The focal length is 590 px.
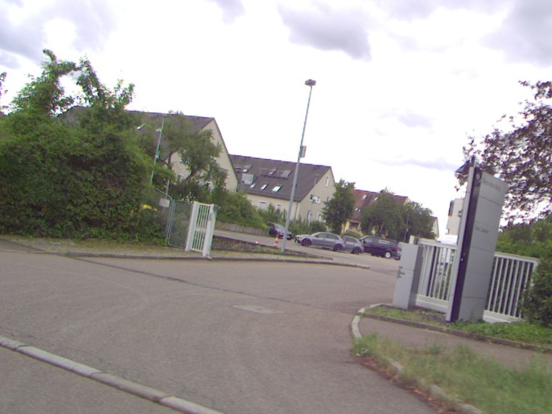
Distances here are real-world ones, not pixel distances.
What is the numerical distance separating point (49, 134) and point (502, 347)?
17987mm

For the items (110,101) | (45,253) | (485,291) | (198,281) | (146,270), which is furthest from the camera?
(110,101)

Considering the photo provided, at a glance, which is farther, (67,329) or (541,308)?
(541,308)

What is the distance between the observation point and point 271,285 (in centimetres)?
1706

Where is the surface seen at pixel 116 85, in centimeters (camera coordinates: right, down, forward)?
(-591, -440, 2450)

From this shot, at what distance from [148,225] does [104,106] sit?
4630 millimetres

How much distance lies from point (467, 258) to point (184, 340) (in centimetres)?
608

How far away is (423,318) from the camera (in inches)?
473

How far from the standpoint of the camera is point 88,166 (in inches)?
945

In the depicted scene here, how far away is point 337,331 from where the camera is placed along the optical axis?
9856 millimetres

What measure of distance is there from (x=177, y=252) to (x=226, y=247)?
3222 millimetres

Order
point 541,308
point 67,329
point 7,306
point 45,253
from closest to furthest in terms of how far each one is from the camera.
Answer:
point 67,329, point 7,306, point 541,308, point 45,253

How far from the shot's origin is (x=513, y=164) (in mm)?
12764

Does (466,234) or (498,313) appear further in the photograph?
(498,313)

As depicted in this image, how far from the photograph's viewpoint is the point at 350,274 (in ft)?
75.6

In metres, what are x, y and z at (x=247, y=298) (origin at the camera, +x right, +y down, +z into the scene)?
(-0.60, 1.97, 13.36)

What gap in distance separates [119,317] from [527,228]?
33.8 feet

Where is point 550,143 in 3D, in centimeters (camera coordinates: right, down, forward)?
(645, -148, 1321)

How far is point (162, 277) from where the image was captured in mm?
16575

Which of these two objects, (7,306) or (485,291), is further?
(485,291)

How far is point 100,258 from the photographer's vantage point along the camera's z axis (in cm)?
2002

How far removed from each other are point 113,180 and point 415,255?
14054 millimetres

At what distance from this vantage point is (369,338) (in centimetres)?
817
